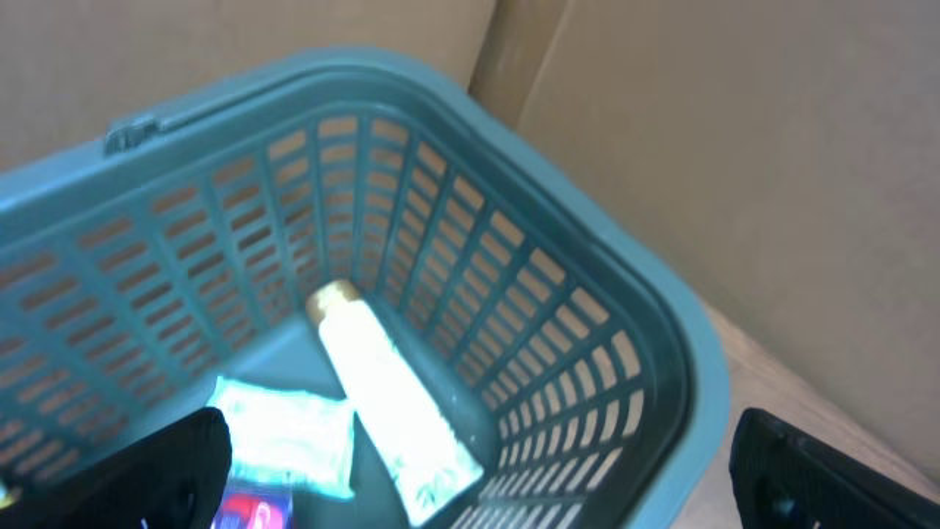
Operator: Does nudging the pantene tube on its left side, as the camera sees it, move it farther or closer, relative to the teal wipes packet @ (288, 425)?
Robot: Farther
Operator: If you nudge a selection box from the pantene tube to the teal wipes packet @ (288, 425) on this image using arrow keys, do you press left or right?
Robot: Left
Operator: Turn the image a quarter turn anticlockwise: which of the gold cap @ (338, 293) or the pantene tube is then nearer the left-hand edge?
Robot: The gold cap
